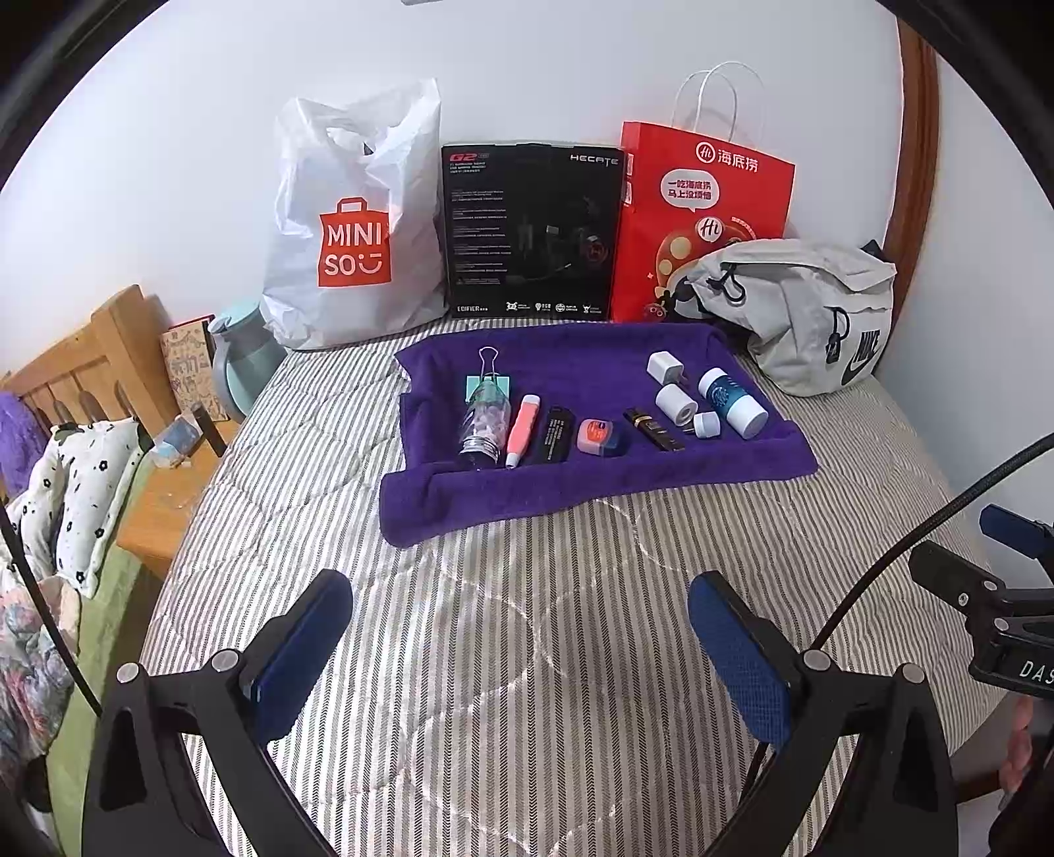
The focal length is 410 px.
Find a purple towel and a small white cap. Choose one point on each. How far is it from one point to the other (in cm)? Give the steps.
Purple towel: at (587, 370), depth: about 42.6 cm
Small white cap: at (675, 403), depth: about 35.4 cm
Offset across the image: about 8.4 cm
Depth offset = 42.6 - 35.4 = 7.2 cm
Total distance = sqrt(offset across the image^2 + depth offset^2) = sqrt(8.4^2 + 7.2^2) = 11.1 cm
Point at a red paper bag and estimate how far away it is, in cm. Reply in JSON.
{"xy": [700, 194], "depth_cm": 36.5}
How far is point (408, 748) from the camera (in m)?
0.183
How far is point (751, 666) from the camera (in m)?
0.069
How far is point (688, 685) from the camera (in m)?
0.207
